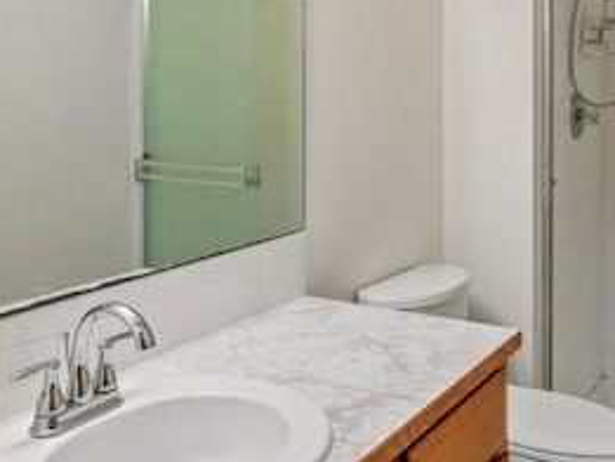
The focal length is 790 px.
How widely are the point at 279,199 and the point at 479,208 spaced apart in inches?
36.8

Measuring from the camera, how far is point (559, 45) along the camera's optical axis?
2615mm

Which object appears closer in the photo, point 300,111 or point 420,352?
point 420,352

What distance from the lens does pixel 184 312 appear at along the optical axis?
1.64 metres

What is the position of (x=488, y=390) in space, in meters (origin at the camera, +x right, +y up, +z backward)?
(0.34, -0.29, -1.50)

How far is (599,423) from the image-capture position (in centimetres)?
203

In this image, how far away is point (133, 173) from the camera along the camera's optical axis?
1.53 metres

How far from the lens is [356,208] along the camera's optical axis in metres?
2.18

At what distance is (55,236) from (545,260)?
168cm

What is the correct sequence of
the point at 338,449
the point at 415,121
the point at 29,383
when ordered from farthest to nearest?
the point at 415,121, the point at 29,383, the point at 338,449

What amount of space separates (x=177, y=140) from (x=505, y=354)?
0.77 m

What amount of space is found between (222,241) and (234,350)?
0.81 ft

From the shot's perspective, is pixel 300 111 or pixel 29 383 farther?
pixel 300 111

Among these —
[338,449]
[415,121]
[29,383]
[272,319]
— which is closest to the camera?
[338,449]

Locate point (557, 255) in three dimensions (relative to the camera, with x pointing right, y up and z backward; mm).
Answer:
(862, -82, -2697)

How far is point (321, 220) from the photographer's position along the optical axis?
80.1 inches

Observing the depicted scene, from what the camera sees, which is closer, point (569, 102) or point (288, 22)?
point (288, 22)

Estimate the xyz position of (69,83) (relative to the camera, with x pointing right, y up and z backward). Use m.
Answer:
(-0.41, 0.26, -1.40)

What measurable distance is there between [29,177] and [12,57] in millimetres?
199

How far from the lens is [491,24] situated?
8.07 ft

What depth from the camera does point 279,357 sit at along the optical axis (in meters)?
1.53

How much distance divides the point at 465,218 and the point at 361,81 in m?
0.70

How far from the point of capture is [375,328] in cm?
165
